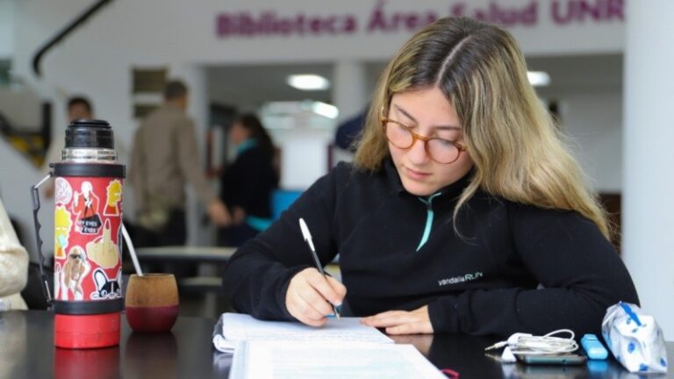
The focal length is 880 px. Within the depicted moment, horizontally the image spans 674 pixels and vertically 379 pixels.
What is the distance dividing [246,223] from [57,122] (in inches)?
131

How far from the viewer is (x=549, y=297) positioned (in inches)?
55.3

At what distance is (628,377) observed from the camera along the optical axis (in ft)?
3.53

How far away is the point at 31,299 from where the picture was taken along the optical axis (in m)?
1.87

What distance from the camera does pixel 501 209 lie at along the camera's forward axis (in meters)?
1.61

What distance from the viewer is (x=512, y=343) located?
3.91ft

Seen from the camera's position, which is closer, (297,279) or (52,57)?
(297,279)

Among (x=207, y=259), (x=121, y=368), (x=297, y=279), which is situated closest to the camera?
(x=121, y=368)

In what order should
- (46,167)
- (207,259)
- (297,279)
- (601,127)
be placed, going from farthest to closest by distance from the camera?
(601,127), (46,167), (207,259), (297,279)

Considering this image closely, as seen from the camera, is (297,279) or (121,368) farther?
(297,279)

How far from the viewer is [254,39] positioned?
8203mm

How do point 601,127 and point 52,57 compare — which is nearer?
point 52,57

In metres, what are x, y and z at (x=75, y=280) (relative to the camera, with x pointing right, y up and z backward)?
(-0.33, -0.11, -1.11)

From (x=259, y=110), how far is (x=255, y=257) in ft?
43.2

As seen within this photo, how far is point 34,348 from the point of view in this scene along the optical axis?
1149 millimetres

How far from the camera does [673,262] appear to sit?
3271 millimetres

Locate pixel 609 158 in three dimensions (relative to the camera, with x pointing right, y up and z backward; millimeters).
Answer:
(3183, 364, -10258)

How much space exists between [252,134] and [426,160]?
4932 millimetres

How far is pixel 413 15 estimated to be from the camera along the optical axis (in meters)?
7.82

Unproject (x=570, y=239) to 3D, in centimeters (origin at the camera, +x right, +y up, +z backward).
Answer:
(40, -9, -149)

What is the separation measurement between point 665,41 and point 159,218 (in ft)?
13.1

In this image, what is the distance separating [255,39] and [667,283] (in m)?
5.57

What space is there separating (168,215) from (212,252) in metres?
2.04
